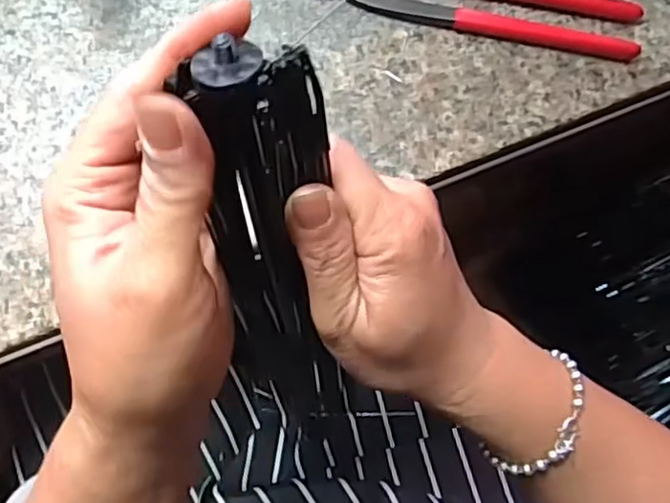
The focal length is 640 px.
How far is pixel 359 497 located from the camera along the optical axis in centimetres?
44.4

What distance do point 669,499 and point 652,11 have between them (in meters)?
0.267

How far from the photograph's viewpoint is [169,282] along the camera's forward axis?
0.169m

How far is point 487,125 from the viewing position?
14.20 inches

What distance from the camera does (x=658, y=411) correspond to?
3.077 ft

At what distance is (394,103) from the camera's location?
36.1 cm

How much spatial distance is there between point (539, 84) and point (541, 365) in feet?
0.561

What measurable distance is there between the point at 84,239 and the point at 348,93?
0.709 feet

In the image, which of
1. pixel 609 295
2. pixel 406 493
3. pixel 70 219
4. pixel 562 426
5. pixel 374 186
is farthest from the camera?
pixel 609 295

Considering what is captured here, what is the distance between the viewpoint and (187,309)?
176mm

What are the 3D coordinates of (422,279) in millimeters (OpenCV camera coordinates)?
(30, 9, 223)

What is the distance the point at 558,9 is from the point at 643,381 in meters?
0.713

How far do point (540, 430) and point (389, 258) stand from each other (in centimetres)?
10.7

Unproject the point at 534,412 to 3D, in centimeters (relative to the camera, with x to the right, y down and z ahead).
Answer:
(8.0, 6.3, 26.7)

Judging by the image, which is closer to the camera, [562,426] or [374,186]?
[374,186]

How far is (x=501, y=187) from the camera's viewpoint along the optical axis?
1.031 metres

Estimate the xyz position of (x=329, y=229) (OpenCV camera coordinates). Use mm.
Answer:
(-2, -8, 209)

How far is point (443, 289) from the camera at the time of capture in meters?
0.234

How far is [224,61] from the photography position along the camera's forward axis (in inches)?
6.60

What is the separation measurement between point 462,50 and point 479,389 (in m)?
0.205

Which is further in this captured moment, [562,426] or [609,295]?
[609,295]

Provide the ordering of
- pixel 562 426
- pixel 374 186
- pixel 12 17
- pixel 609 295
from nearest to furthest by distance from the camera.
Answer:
pixel 374 186, pixel 562 426, pixel 12 17, pixel 609 295

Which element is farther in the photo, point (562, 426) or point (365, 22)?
point (365, 22)
